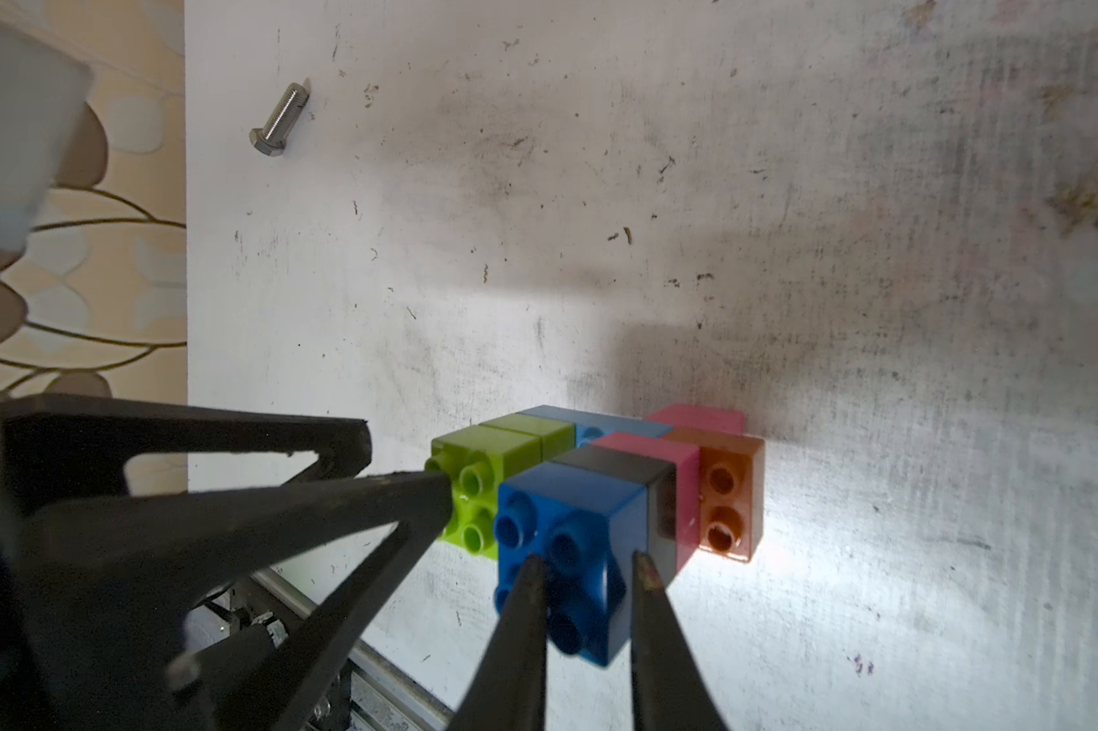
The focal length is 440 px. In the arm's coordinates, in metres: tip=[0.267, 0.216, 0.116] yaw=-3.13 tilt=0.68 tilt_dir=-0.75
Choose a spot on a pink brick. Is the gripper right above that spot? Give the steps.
Pink brick: pixel (721, 416)
Where the gripper would land: (593, 583)
Gap right in the image ≈ 0.001 m
Gap up in the image ≈ 0.019 m
Image right, in the arm's axes = (cos(yaw), sin(yaw)) = (cos(-3.13), sin(-3.13)) = (-1.000, -0.012)
Image up, in the arm's axes = (-sin(yaw), cos(yaw)) = (0.012, -1.000)
Move = gap right * image right + gap up * image up = 0.001 * (-1.000, -0.012) + 0.019 * (0.012, -1.000) = (-0.001, -0.019) m
New position = tip + move = (0.267, 0.216) + (-0.001, -0.019) = (0.266, 0.197) m
Length of the move = sqrt((-0.001)^2 + (-0.019)^2) = 0.019 m
Lined up (within 0.02 m)? 0.019 < 0.02, so yes
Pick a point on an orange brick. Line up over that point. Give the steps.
Orange brick: pixel (734, 456)
Where the gripper would land: (593, 583)
Gap right in the image ≈ 0.017 m
Gap up in the image ≈ 0.016 m
Image right, in the arm's axes = (cos(yaw), sin(yaw)) = (cos(-3.13), sin(-3.13)) = (-1.000, -0.012)
Image up, in the arm's axes = (-sin(yaw), cos(yaw)) = (0.012, -1.000)
Move = gap right * image right + gap up * image up = 0.017 * (-1.000, -0.012) + 0.016 * (0.012, -1.000) = (-0.017, -0.016) m
New position = tip + move = (0.267, 0.216) + (-0.017, -0.016) = (0.250, 0.200) m
Length of the move = sqrt((-0.017)^2 + (-0.016)^2) = 0.023 m
Lined up before moving (within 0.02 m)? 0.023 >= 0.02, so no
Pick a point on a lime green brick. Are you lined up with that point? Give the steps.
Lime green brick: pixel (556, 432)
Where the gripper would land: (593, 583)
Gap right in the image ≈ -0.049 m
Gap up in the image ≈ 0.016 m
Image right, in the arm's axes = (cos(yaw), sin(yaw)) = (cos(-3.13), sin(-3.13)) = (-1.000, -0.012)
Image up, in the arm's axes = (-sin(yaw), cos(yaw)) = (0.012, -1.000)
Move = gap right * image right + gap up * image up = -0.049 * (-1.000, -0.012) + 0.016 * (0.012, -1.000) = (0.049, -0.015) m
New position = tip + move = (0.267, 0.216) + (0.049, -0.015) = (0.316, 0.201) m
Length of the move = sqrt(0.049^2 + (-0.015)^2) = 0.051 m
Lined up (within 0.02 m)? 0.051 >= 0.02, so no
